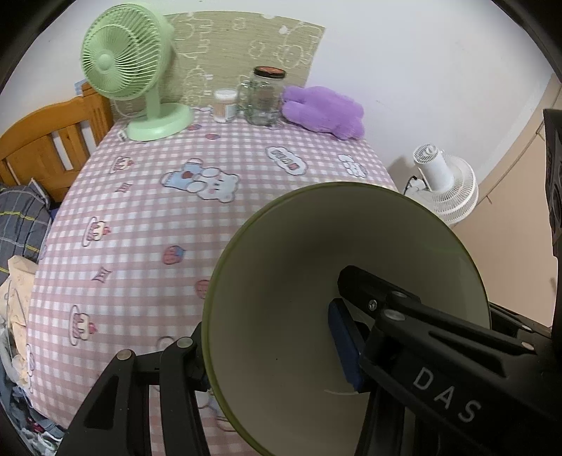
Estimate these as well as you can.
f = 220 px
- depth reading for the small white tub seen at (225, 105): 39.8 cm
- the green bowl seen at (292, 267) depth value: 10.8 cm
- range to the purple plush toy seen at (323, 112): 45.0 cm
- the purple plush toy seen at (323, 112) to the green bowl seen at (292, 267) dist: 48.8 cm
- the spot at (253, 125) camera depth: 45.1 cm
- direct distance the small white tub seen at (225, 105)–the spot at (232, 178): 21.3 cm
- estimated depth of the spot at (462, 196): 50.3 cm
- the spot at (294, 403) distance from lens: 8.3 cm
